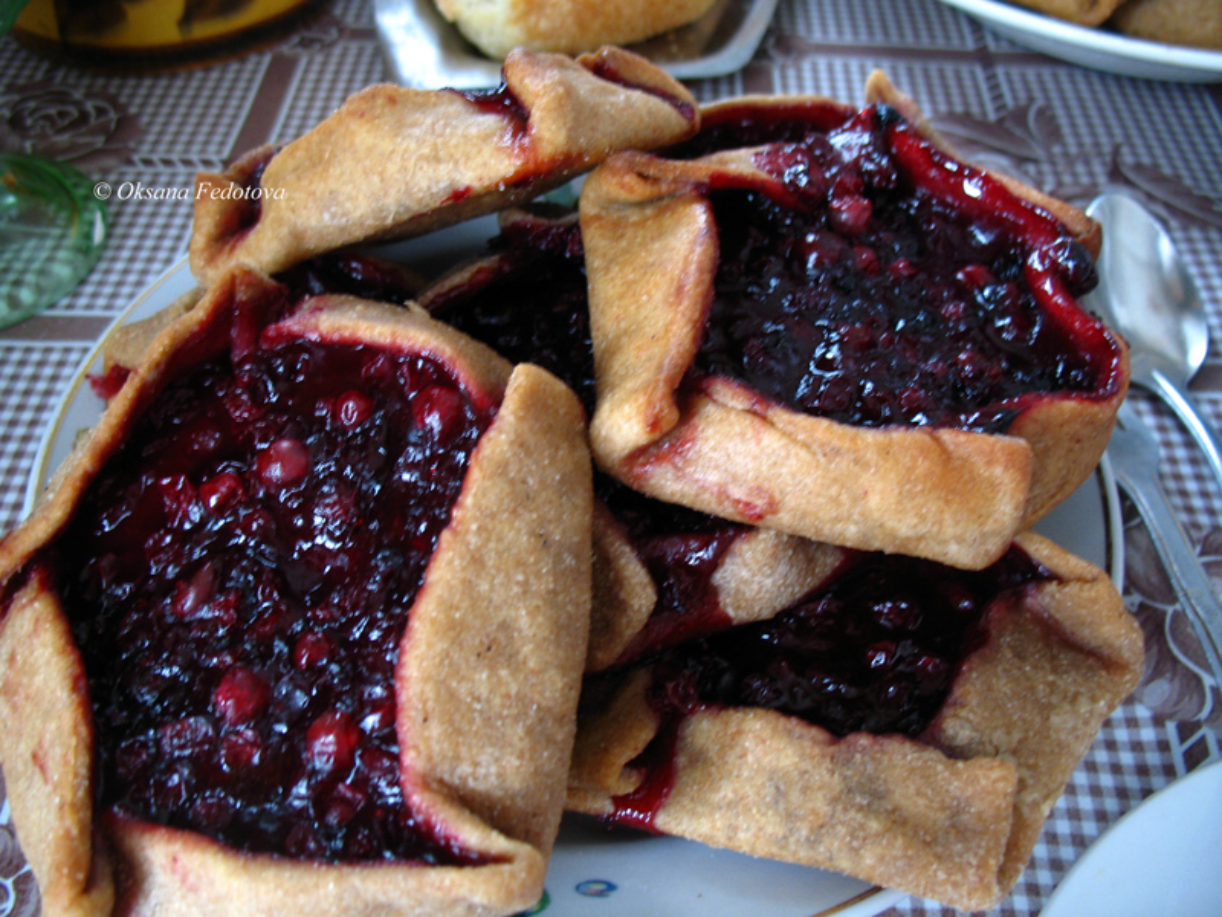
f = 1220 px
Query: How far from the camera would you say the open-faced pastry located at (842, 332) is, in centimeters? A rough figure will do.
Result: approx. 25 cm
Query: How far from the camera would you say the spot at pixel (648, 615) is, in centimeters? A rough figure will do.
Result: approx. 24 cm
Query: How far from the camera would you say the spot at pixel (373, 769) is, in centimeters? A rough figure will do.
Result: approx. 21 cm
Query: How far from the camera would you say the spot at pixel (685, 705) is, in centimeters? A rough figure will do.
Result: approx. 25 cm
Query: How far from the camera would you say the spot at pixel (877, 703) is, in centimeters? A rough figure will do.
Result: approx. 25 cm
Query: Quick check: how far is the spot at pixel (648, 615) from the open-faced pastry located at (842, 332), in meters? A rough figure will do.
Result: approx. 0.07 m
